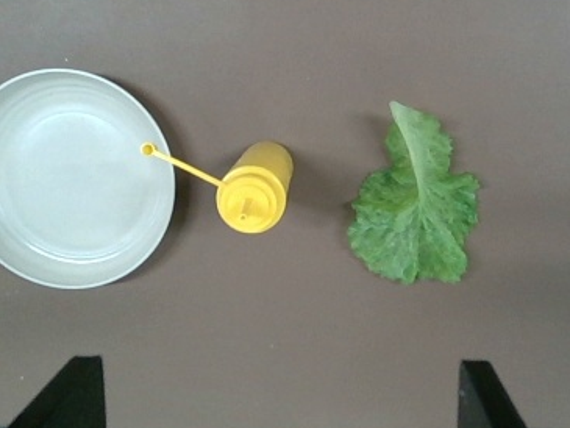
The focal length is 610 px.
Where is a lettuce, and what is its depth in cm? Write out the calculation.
Location: (417, 206)
Edges: (393, 280), (448, 134)
Span in the image = √((448 - 393)² + (280 - 134)²) = 156 px
Actual span ≈ 14.1 cm
Distance from the camera = focal length × actual span / span in the image = 610 × 14.1 / 156 = 55.1 cm
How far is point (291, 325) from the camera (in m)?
0.57
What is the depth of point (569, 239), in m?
0.55
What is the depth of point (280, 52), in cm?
53.7
